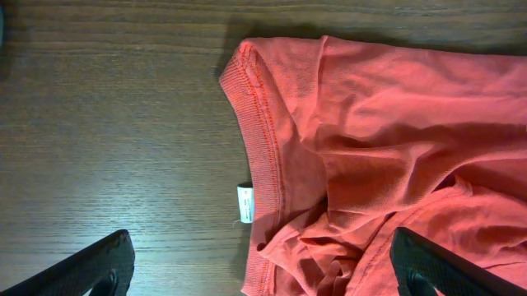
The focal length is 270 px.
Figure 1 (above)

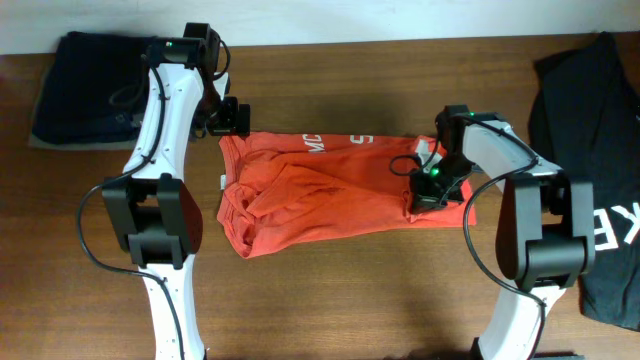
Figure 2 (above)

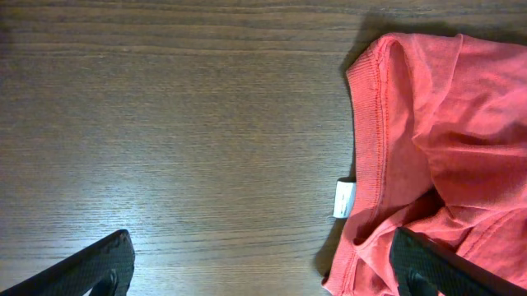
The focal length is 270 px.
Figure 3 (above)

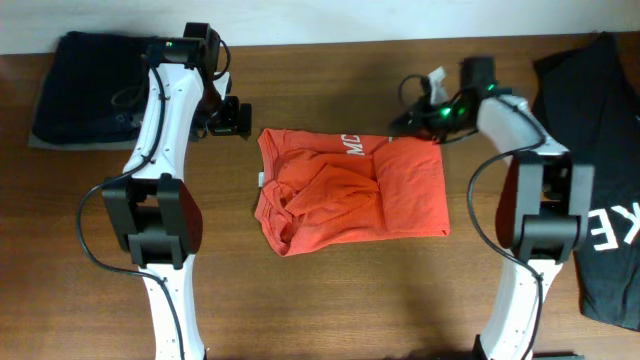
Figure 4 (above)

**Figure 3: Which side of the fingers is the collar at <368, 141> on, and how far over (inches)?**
right: 3 inches

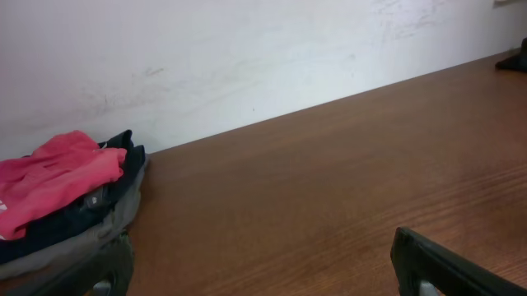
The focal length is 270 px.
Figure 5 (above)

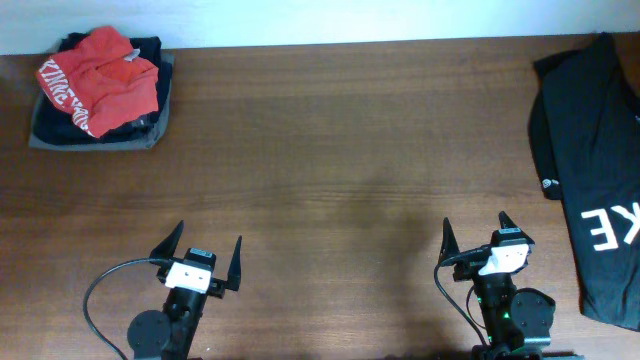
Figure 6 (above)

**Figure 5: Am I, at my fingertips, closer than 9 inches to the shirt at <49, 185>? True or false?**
false

